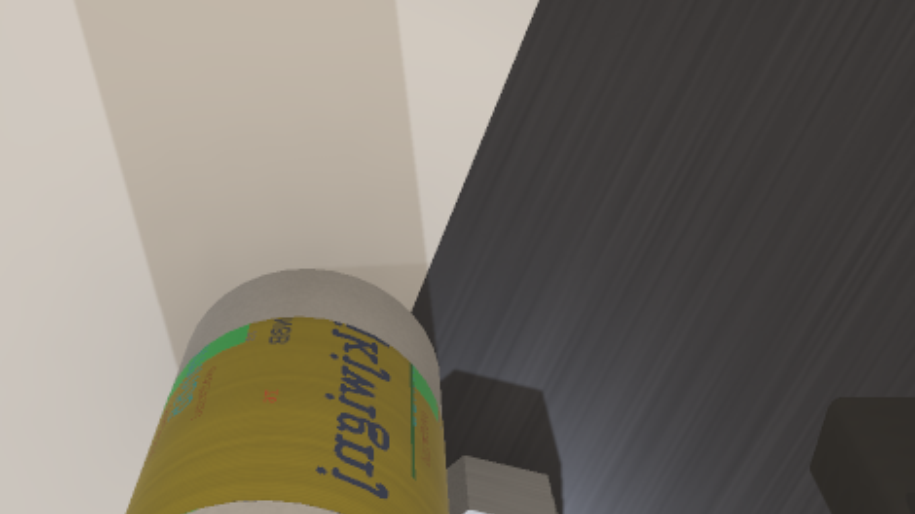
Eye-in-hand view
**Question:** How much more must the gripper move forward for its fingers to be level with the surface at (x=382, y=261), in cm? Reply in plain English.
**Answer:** Ignoring sideways offset, the surface at (x=382, y=261) is ahead of the fingertips along the approach axis by 6.4cm.

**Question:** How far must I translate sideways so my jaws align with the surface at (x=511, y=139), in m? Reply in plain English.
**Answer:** The left/right displacement of the surface at (x=511, y=139) relative to the tool tip is 0.034m to the right.

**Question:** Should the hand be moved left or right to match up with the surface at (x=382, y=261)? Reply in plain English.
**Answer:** The lateral correction needed for the surface at (x=382, y=261) is to the right.

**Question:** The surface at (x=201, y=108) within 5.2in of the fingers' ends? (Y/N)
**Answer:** Y

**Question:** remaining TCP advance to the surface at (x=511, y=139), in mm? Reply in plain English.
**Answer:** Along the tool axis, the surface at (x=511, y=139) sits beyond the tool tip by 67mm.

